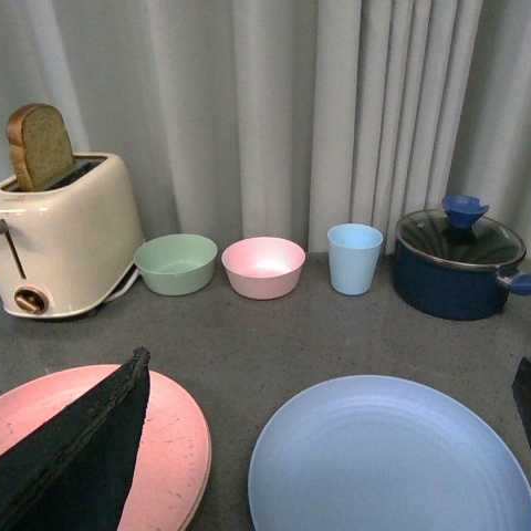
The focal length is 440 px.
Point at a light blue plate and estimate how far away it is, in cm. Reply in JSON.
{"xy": [364, 453], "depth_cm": 39.5}
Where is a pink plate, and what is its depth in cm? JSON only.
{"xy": [173, 467], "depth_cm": 37.4}
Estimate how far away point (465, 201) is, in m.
0.58
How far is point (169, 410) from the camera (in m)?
0.41
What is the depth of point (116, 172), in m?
0.61
